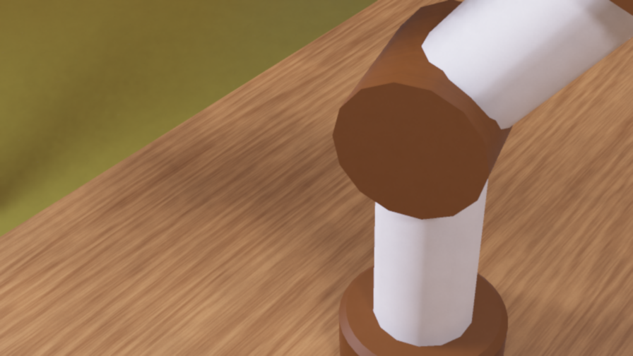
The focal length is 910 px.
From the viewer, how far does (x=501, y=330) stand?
48.6 centimetres

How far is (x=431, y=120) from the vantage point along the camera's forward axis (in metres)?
0.373

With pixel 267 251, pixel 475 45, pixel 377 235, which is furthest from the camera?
pixel 267 251

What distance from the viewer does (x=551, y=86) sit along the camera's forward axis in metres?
0.363

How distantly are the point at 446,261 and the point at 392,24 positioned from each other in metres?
0.415

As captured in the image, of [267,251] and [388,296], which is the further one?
[267,251]

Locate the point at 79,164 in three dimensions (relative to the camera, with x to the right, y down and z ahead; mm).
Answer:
(-549, -30, 2110)

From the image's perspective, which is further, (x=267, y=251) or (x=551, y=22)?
(x=267, y=251)

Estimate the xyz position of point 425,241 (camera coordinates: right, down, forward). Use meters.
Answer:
(0.052, 0.030, 0.430)

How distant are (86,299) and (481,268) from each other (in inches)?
9.66

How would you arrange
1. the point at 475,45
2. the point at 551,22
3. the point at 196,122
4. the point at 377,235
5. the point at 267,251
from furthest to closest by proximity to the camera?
the point at 196,122, the point at 267,251, the point at 377,235, the point at 475,45, the point at 551,22

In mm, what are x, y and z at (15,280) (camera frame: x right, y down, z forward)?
(-189, 65, 573)

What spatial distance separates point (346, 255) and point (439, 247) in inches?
6.12

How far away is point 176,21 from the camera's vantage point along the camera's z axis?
2.631 m

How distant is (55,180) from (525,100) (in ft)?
5.998

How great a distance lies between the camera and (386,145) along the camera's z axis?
390 mm

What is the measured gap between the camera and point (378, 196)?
41.0 centimetres

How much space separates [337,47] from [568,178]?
0.244 metres

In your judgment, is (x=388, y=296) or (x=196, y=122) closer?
(x=388, y=296)

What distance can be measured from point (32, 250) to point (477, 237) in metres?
0.304

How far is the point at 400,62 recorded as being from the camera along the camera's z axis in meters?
0.384

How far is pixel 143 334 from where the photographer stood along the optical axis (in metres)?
0.535

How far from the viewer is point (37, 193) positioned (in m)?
2.033
